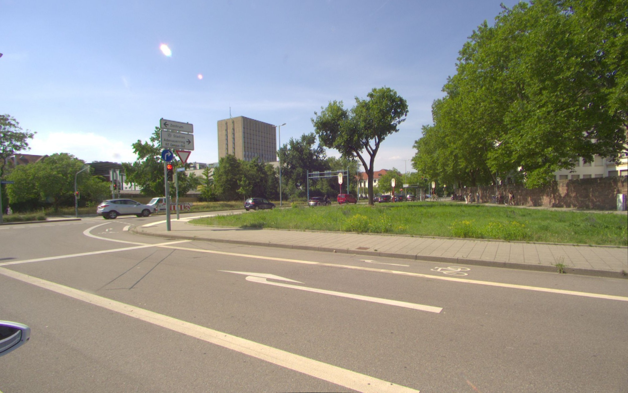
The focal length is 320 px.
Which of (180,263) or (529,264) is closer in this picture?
(529,264)

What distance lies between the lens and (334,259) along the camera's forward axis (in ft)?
28.1

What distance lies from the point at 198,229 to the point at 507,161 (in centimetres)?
2912

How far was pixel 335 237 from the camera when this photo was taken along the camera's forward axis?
11.8 metres

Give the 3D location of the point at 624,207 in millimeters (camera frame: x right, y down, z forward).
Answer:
(21360, 337, 22103)

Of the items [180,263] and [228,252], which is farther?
[228,252]

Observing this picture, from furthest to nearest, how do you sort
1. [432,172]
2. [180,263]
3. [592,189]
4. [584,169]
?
[584,169], [432,172], [592,189], [180,263]

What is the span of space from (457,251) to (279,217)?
450 inches

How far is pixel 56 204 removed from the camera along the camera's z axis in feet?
149

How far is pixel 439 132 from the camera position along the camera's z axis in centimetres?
4208

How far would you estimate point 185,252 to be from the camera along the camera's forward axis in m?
10.0

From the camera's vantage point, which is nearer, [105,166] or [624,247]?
[624,247]

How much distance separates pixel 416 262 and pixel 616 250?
5287mm

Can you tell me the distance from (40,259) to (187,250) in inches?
150

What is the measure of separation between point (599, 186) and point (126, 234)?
1256 inches

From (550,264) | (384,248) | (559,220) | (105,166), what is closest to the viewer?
(550,264)

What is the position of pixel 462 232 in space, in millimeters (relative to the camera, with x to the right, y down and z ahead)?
(4847, 945, 10551)

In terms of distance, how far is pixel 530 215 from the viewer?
18.5m

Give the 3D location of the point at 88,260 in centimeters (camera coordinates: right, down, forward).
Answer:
(-608, 149, 864)

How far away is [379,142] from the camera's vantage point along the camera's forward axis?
96.9ft

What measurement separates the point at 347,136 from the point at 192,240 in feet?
59.9

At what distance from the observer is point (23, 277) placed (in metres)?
6.65

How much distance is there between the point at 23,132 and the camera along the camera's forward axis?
59.5m
